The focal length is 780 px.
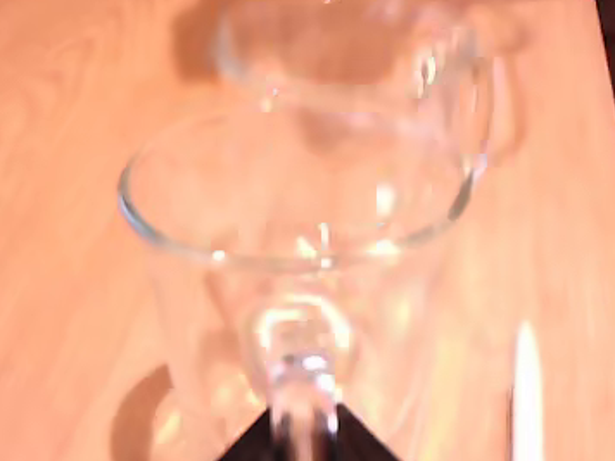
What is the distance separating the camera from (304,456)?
0.108 m

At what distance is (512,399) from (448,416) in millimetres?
23

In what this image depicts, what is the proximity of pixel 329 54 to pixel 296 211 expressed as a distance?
0.921ft

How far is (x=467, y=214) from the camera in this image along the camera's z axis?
12.81 inches

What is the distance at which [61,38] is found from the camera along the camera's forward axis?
1.494 feet

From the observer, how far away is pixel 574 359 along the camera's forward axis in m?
0.262

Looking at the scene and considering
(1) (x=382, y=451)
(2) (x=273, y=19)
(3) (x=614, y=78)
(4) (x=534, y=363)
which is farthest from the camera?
(3) (x=614, y=78)

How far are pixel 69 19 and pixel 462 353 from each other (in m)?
0.337

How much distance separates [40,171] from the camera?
345 mm

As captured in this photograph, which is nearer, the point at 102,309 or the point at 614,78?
the point at 102,309

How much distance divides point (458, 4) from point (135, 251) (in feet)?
0.985

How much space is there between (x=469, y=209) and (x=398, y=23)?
19.4 centimetres

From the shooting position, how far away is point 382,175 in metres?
0.185

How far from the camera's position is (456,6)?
50.4 centimetres

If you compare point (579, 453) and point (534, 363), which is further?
point (534, 363)

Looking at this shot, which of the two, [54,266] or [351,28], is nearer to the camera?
[54,266]

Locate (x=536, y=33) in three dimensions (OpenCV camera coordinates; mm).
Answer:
(135, -116, 472)

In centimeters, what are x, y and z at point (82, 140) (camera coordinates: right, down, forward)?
(-10.6, -4.2, 36.6)

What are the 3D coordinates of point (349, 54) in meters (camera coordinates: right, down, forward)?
(0.024, -0.099, 0.445)

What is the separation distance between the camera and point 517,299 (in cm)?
28.5

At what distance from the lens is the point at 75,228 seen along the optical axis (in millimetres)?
312

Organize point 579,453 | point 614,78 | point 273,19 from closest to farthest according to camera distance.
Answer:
point 579,453
point 273,19
point 614,78

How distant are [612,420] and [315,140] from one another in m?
0.135
